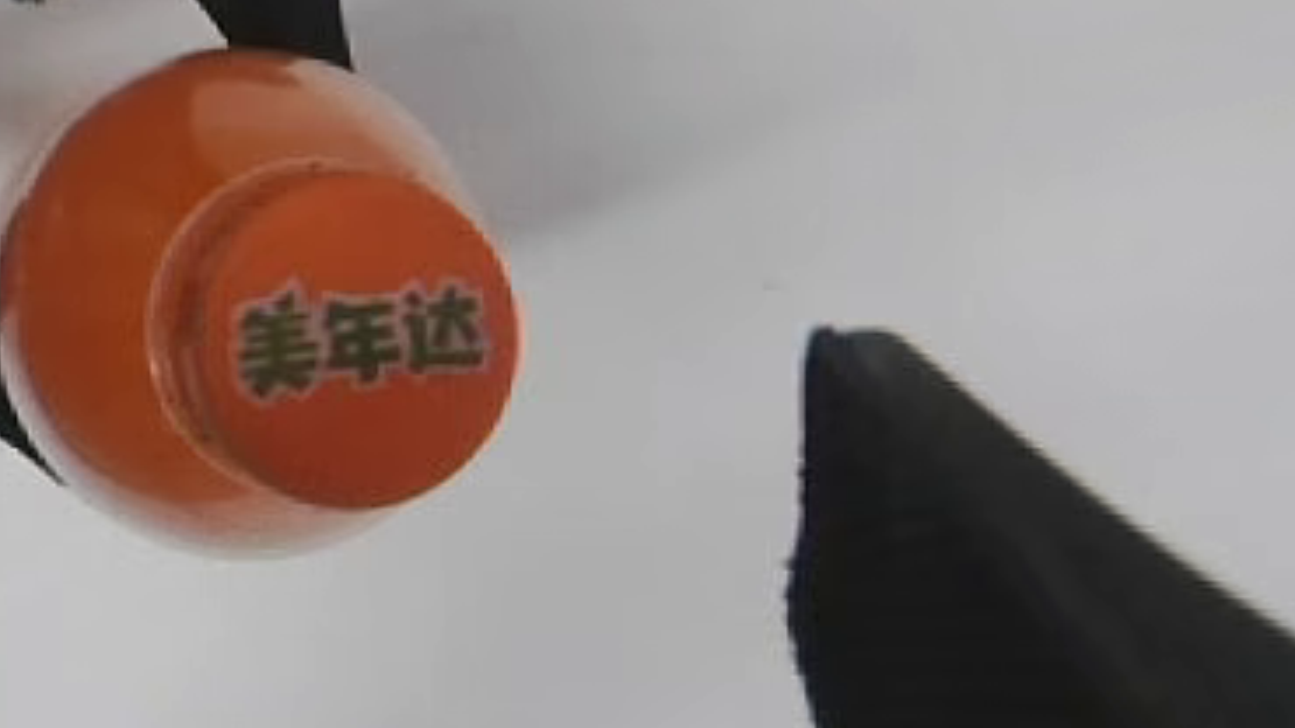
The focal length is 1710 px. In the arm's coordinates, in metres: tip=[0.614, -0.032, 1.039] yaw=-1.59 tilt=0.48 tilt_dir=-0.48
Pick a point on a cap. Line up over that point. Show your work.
Cap: at (334, 337)
Where the gripper would land: (315, 412)
Error right in the picture ≈ 0.002 m
Error up in the picture ≈ 0.006 m
Picture right, in the arm's axes = (cos(yaw), sin(yaw)) = (cos(-1.59), sin(-1.59)) = (-0.019, -1.000)
Picture up, in the arm's axes = (-sin(yaw), cos(yaw)) = (1.000, -0.019)
Move = error right × picture right + error up × picture up = 0.002 × (-0.019, -1.000) + 0.006 × (1.000, -0.019) = (0.006, -0.002) m
Target = tip + move = (0.614, -0.032) + (0.006, -0.002) = (0.620, -0.034) m
Distance to move = √(0.006² + (-0.002)²) = 0.006 m
Lined up before moving (within 0.02 m)? 0.006 < 0.02, so yes
